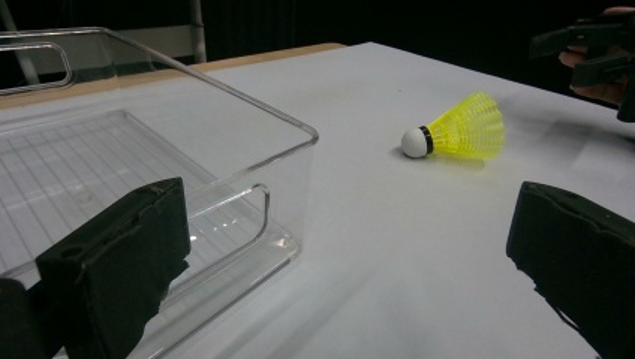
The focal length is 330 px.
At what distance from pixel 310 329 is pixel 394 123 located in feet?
0.880

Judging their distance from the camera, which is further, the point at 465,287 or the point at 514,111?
the point at 514,111

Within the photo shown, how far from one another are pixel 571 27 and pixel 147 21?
1.735 meters

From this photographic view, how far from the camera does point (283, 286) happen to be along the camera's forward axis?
17.7 cm

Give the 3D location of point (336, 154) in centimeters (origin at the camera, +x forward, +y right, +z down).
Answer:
(29.8, 1.7, -2.3)

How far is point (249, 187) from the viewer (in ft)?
0.430

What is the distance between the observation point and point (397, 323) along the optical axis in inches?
6.54

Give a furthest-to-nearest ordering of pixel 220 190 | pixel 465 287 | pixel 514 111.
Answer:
pixel 514 111 > pixel 465 287 > pixel 220 190

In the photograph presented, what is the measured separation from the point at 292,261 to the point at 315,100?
254 mm

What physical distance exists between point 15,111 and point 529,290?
43.8cm

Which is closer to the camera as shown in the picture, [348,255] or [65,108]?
[348,255]

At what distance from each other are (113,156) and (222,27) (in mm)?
1825

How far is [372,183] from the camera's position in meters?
0.268

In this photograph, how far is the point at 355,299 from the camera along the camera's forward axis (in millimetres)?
175

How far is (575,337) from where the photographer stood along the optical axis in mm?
171

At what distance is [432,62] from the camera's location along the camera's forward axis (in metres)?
0.616

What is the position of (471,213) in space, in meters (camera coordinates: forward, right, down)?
(0.248, 0.117, 0.026)

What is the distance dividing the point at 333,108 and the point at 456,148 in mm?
151

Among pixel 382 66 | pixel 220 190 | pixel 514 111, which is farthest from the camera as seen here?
pixel 382 66

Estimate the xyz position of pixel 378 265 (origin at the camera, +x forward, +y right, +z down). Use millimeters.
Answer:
(196, 37, 52)

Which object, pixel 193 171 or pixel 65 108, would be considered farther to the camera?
pixel 65 108

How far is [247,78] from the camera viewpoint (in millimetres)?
436

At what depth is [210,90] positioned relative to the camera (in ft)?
0.667
